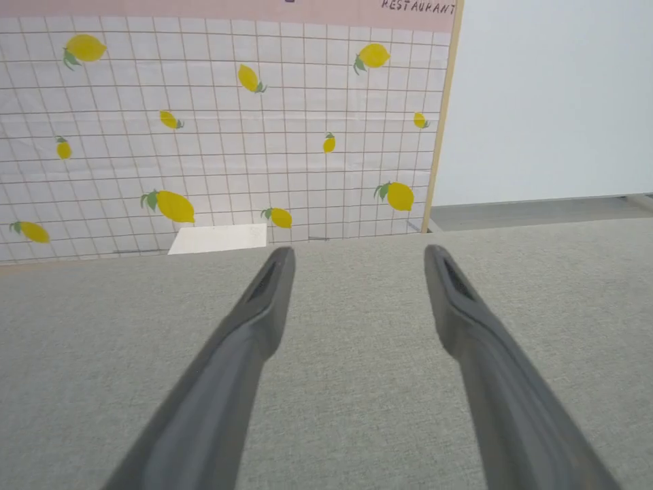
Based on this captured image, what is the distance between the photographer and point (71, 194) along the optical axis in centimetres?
72.1

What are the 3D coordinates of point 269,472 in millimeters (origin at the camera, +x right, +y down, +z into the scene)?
(-30, 118, 178)

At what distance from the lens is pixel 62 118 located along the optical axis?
0.643 metres

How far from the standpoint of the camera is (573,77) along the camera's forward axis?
0.895m

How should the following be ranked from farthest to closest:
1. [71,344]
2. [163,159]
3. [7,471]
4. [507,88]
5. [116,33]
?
[507,88], [163,159], [116,33], [71,344], [7,471]

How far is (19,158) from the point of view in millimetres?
669

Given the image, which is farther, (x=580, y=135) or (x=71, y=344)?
(x=580, y=135)

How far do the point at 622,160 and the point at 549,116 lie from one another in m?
0.372

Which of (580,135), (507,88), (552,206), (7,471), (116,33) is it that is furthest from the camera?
(552,206)

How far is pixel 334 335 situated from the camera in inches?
10.02

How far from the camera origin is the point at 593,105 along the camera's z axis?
0.948 metres

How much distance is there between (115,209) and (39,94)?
252mm

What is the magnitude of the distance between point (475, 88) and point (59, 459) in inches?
40.80

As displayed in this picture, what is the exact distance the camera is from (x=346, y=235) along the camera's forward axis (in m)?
0.867

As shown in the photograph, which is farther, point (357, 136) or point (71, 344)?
point (357, 136)

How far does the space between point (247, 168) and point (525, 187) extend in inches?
34.83

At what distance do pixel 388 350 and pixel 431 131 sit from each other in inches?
25.53

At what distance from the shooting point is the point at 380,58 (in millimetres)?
668

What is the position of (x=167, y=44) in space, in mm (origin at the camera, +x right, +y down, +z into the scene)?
(-291, -366, 607)

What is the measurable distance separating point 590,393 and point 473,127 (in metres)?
0.869

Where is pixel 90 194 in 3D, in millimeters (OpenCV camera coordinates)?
(-503, -107, 728)

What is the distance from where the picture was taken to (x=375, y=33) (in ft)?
2.110

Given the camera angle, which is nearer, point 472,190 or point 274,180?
point 274,180
